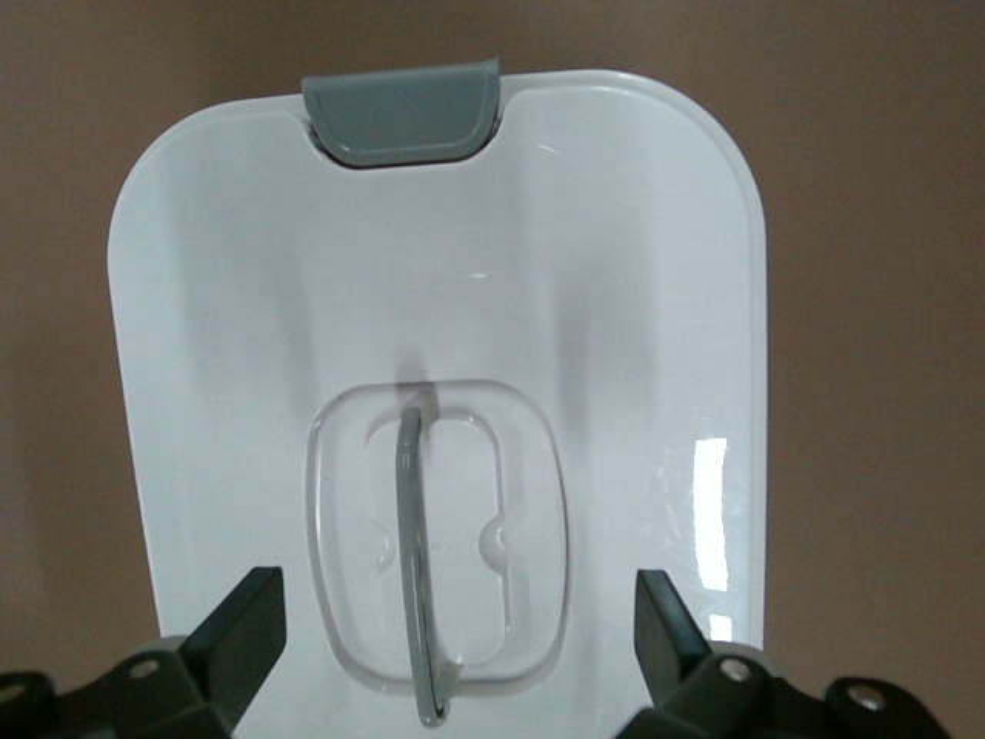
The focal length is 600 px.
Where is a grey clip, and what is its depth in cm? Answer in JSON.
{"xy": [402, 116], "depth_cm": 19.2}
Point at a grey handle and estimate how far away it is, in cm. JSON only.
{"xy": [433, 670], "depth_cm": 21.0}
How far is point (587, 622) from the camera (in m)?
0.223
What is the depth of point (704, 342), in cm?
20.1
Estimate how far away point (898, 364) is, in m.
0.344
